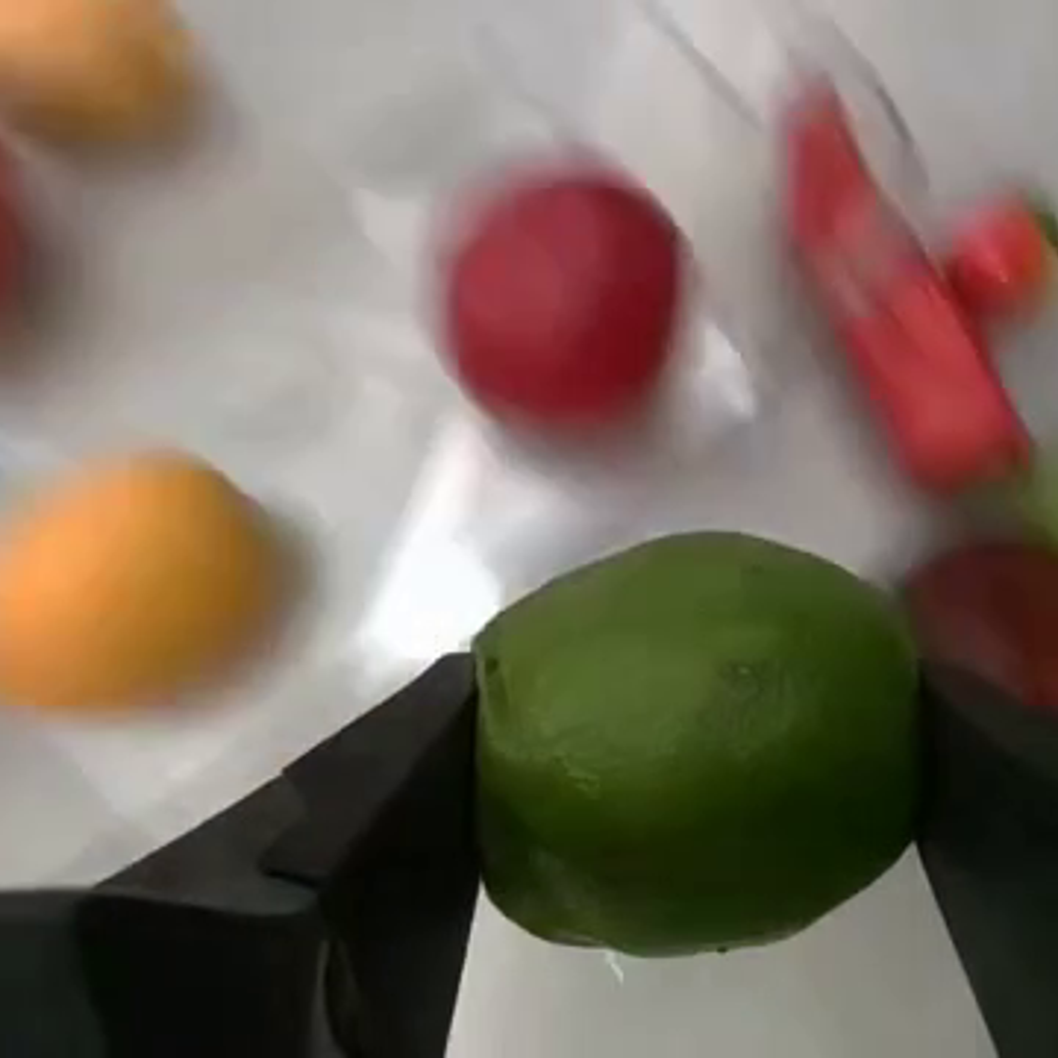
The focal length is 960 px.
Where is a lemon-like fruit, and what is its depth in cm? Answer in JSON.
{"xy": [119, 592], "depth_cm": 22.3}
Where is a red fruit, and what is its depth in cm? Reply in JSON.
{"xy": [562, 268], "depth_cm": 22.4}
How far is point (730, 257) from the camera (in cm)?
29.3
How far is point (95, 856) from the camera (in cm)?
26.1
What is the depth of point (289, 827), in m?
0.066
